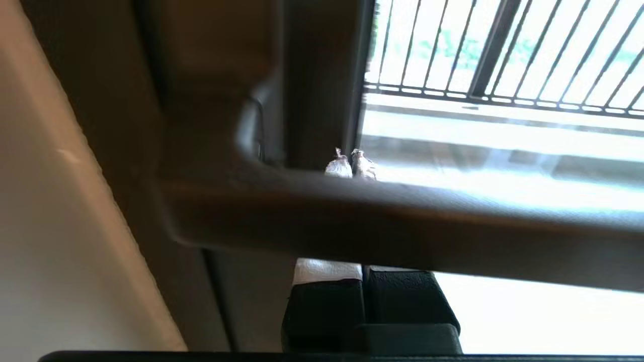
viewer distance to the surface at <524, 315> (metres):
1.216
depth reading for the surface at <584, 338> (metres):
1.165
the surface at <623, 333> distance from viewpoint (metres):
1.199
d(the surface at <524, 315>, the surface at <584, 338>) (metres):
0.205
